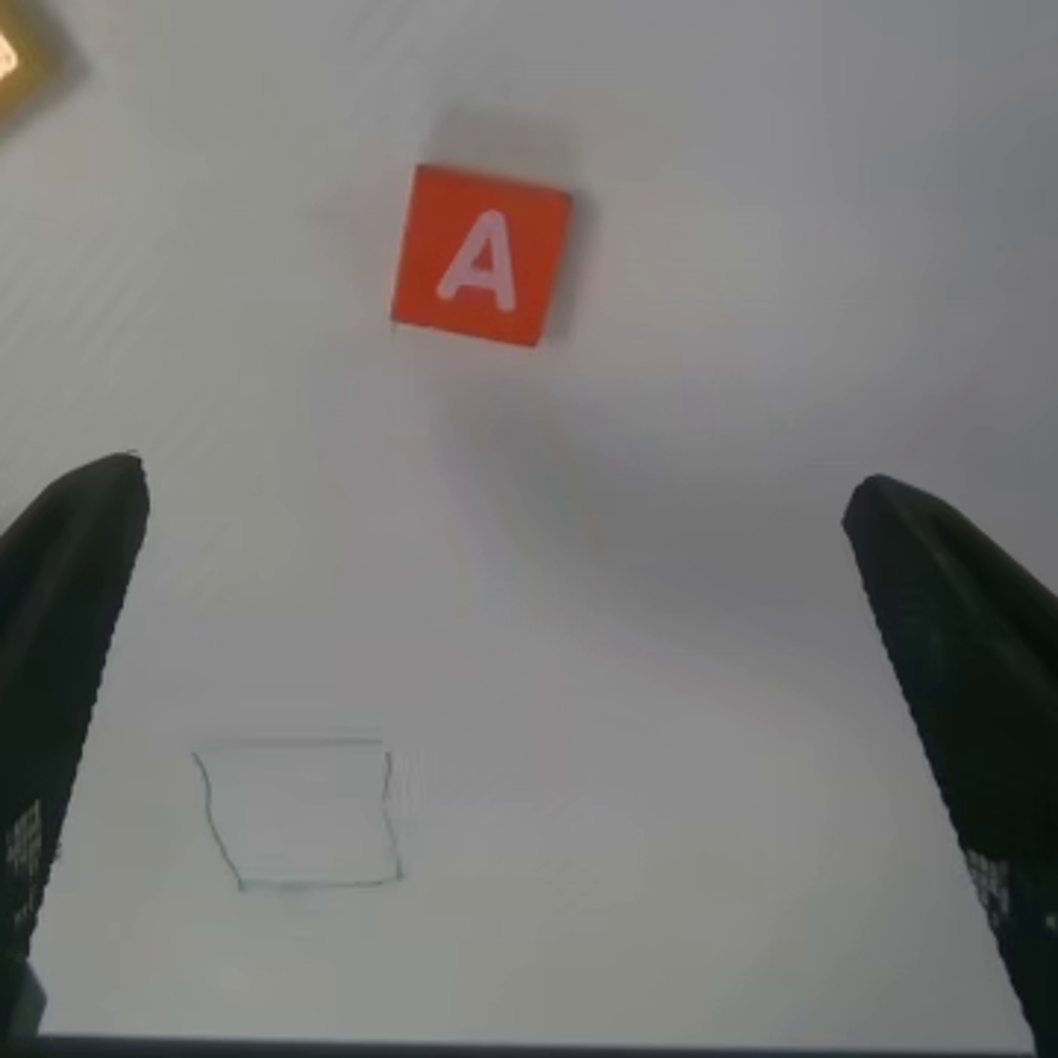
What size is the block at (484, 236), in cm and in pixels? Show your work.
Actual size ~ 2.9 cm
Edge pixels: (466, 332), (497, 176)
Apparent size = sqrt((497 - 466)**2 + (332 - 176)**2) = 159 px
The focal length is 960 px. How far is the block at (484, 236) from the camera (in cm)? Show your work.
Distance from the camera = focal length * actual size / apparent size = 960 * 2.9 / 159 = 17.5 cm
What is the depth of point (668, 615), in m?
0.229
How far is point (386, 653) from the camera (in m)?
0.234
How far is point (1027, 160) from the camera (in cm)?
18.8
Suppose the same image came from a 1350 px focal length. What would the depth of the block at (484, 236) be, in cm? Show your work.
Distance from the camera = focal length * actual size / apparent size = 1350 * 2.9 / 159 = 24.6 cm
